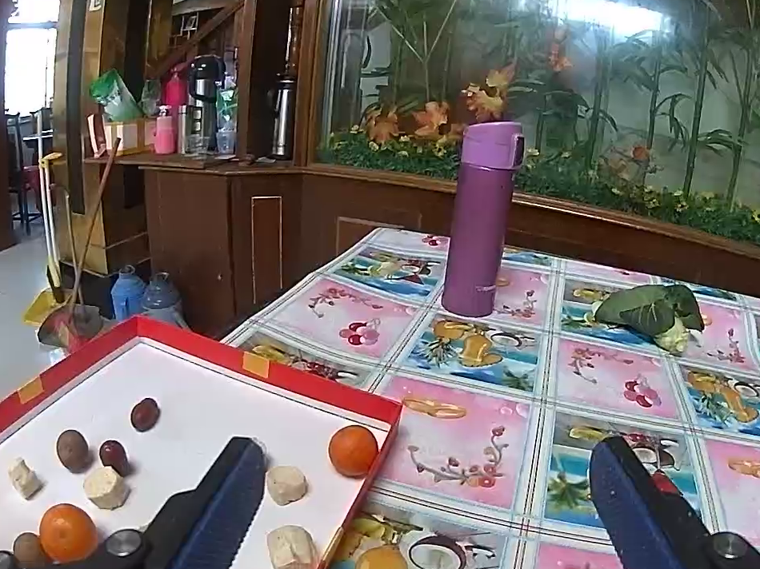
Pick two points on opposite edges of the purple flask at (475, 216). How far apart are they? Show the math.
Real size ≈ 5.9 cm
Endpoints: (453, 213), (506, 222)
Size in pixels = √((506 − 453)² + (222 − 213)²) = 54 px
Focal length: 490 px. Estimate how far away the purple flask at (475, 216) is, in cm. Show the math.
Distance from the camera = focal length × real size / size in pixels = 490 × 5.9 / 54 = 53.5 cm
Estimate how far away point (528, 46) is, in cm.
127.3
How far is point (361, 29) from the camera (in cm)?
139.4
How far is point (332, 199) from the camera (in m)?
1.547
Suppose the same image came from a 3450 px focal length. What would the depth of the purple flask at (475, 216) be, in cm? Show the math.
Distance from the camera = focal length × real size / size in pixels = 3450 × 5.9 / 54 = 376.9 cm
